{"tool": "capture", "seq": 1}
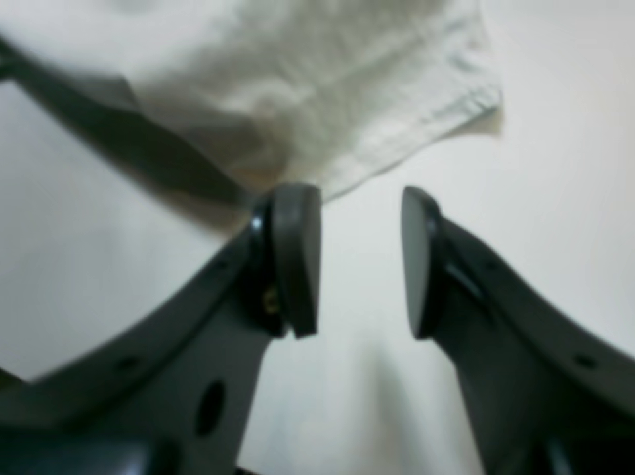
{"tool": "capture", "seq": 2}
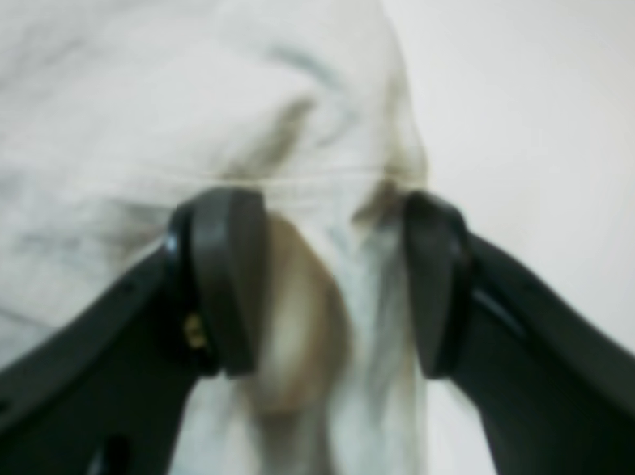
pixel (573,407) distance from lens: 5.8cm.
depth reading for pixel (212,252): 8.4cm.
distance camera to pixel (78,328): 7.2cm.
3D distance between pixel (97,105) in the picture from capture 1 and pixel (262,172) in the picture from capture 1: 8.9cm.
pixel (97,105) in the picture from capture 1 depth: 18.8cm.
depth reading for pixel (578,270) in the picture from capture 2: 11.6cm.
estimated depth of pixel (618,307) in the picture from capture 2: 11.5cm.
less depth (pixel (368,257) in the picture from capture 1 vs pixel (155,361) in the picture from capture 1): Pixel (155,361) in the picture from capture 1.
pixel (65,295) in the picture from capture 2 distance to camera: 12.0cm.
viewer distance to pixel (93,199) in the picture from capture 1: 18.7cm.
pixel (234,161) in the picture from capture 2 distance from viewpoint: 11.5cm.
